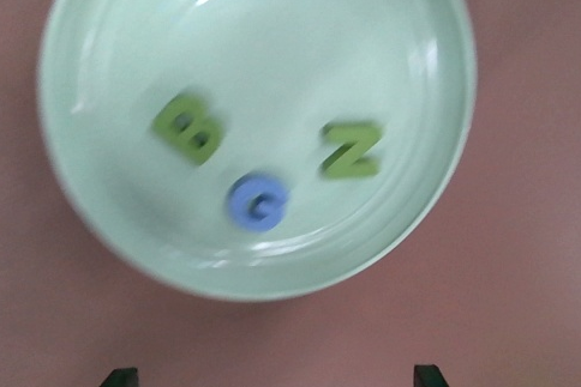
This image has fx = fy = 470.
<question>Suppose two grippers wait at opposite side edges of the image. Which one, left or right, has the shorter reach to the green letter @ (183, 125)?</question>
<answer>left</answer>
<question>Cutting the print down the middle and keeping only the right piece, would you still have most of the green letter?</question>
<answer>no</answer>
